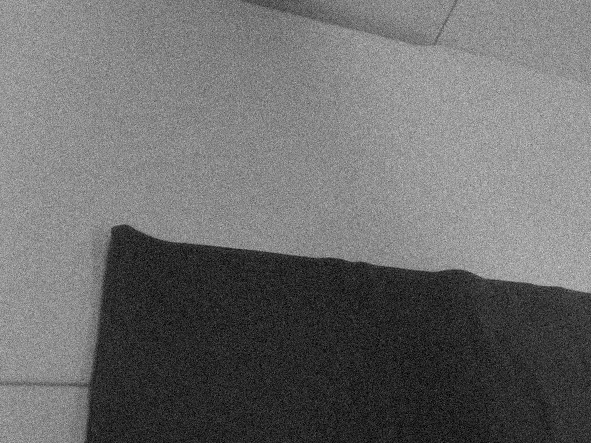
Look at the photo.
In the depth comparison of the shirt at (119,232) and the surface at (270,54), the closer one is the shirt at (119,232).
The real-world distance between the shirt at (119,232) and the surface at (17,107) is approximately 15.6 cm.
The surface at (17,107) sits 44.4 cm from the camera.
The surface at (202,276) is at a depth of 37.5 cm.
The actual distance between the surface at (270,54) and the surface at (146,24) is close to 14.1 cm.
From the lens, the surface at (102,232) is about 37.9 cm away.
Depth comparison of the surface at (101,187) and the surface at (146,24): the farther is the surface at (146,24).
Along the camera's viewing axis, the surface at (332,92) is 63.9 cm out.
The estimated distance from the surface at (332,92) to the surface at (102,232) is 35.0 cm.
